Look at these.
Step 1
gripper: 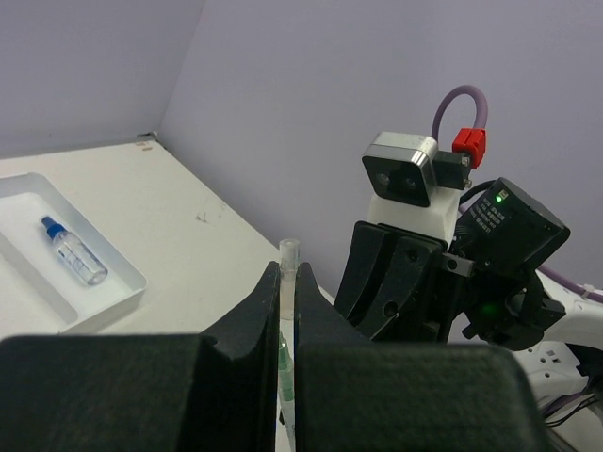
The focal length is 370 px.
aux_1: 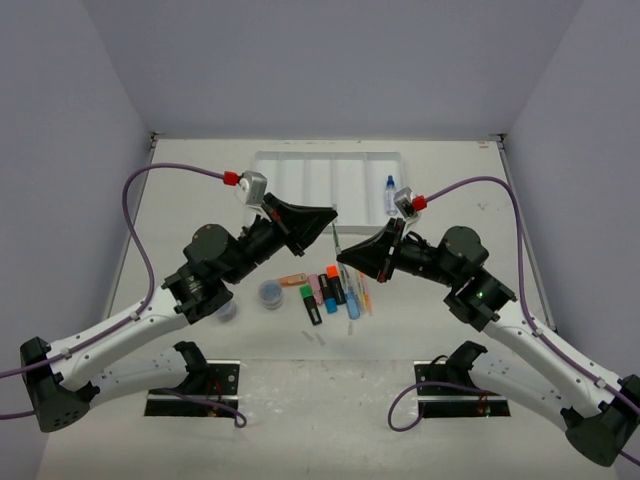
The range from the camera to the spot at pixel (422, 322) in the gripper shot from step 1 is 9 inches.
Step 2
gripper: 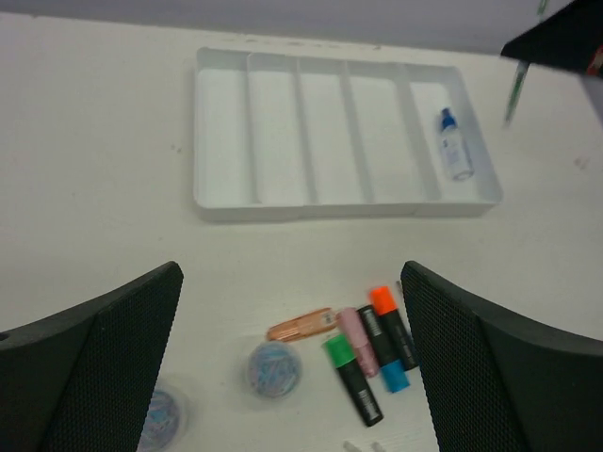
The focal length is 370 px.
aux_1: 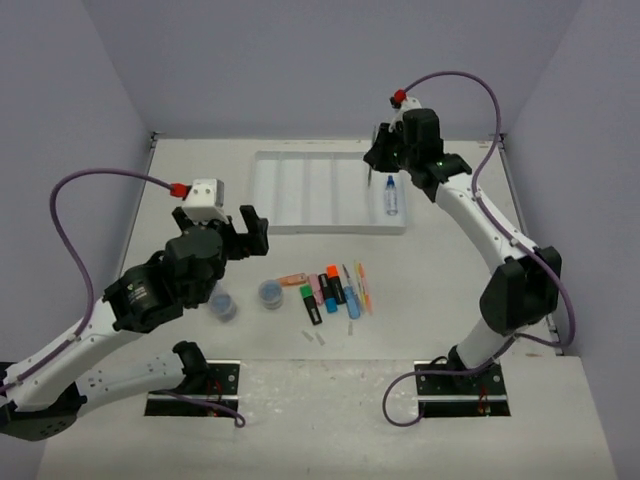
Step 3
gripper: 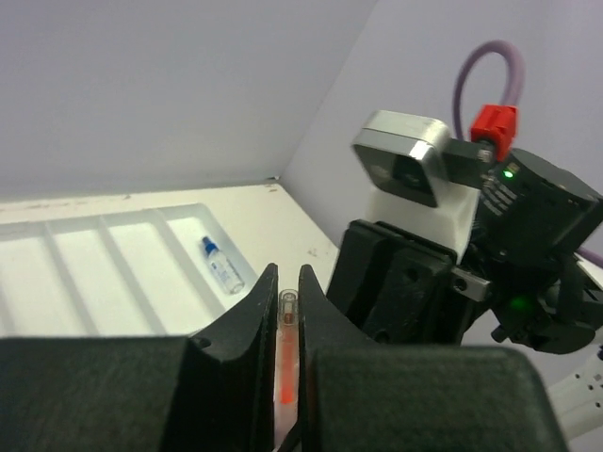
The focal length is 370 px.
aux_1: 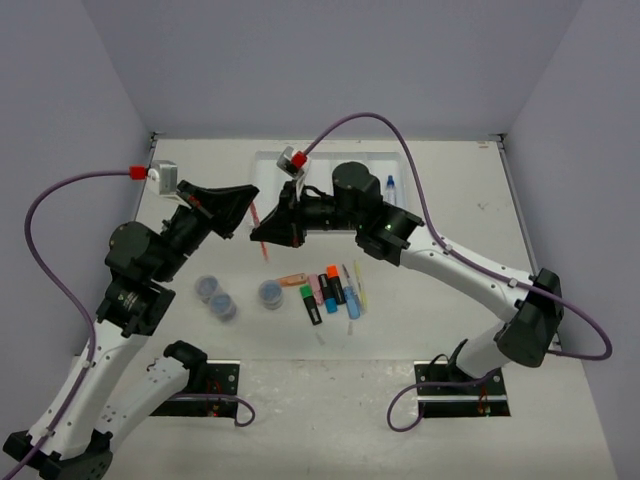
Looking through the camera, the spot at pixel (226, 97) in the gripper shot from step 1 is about 32 inches away.
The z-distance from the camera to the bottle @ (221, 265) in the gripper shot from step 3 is 27 inches.
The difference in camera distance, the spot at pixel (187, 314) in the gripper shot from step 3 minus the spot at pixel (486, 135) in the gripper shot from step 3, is 17 inches.
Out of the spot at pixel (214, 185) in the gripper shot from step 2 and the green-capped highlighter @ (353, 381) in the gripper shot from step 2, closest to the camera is the green-capped highlighter @ (353, 381) in the gripper shot from step 2.
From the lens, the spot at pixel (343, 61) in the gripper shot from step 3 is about 37 inches away.
